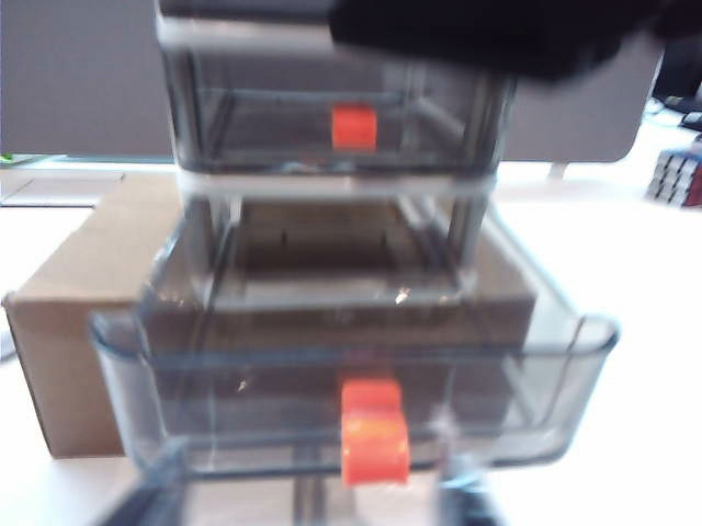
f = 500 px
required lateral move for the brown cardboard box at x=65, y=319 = left
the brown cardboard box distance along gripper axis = 10.8 centimetres
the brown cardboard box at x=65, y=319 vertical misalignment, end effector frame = down by 4.3 centimetres
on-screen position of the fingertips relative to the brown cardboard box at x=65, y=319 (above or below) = below
